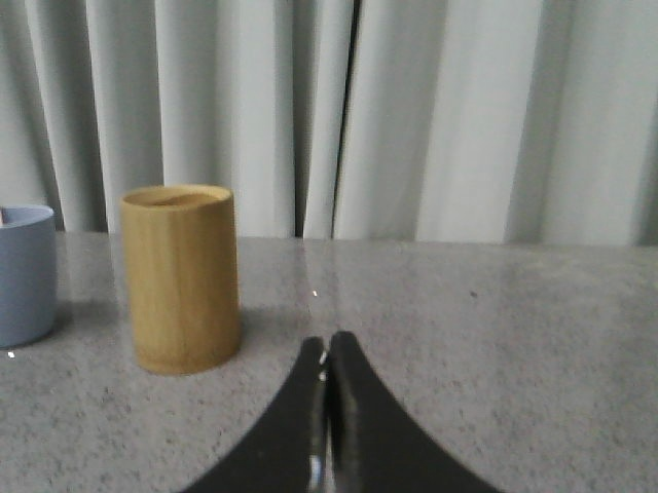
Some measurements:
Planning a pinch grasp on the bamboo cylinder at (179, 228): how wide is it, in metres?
0.074 m.
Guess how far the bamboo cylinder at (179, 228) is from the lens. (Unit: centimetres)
33.8 cm.
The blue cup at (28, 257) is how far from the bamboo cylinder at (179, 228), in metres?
0.140 m.
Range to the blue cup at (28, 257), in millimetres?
389 mm.
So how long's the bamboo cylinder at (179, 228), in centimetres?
14.3 cm.
